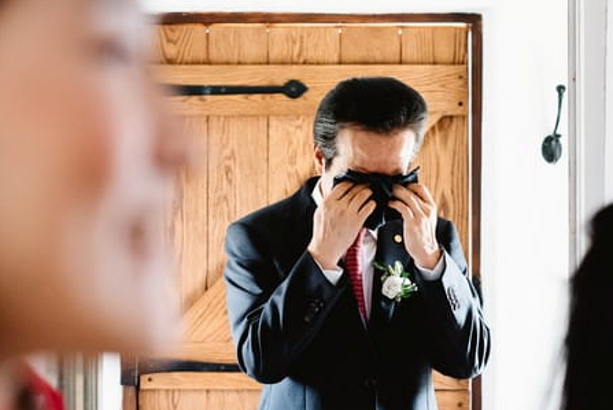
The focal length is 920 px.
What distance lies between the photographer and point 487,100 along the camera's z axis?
2.90m

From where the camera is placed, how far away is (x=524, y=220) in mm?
2559

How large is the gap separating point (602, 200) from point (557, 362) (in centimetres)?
83

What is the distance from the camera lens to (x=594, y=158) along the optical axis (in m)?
1.83

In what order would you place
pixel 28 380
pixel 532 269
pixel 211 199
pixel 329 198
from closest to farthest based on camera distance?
pixel 28 380, pixel 329 198, pixel 532 269, pixel 211 199

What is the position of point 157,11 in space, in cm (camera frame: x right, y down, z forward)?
(-45, -58, 279)

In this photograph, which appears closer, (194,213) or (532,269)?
(532,269)

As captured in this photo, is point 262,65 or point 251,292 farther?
point 262,65

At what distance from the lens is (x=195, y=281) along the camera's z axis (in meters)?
2.98

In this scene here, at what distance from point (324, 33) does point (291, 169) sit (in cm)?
45

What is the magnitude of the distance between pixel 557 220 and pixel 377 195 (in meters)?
0.59

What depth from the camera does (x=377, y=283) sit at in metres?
1.82

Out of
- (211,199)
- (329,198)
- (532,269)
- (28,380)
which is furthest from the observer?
(211,199)

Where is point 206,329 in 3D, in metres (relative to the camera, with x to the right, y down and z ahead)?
(-0.33, 0.41, 2.99)

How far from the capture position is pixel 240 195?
9.62 feet

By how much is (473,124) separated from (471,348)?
1.32m

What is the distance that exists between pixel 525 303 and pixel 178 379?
3.71 feet

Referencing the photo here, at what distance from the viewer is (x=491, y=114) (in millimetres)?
2861

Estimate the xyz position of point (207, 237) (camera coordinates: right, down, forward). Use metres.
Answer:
(-0.32, 0.11, 2.97)

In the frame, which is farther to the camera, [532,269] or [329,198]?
[532,269]

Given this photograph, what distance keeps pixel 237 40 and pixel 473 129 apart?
2.64ft

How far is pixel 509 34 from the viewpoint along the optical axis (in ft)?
8.82

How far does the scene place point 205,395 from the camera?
2.95 metres
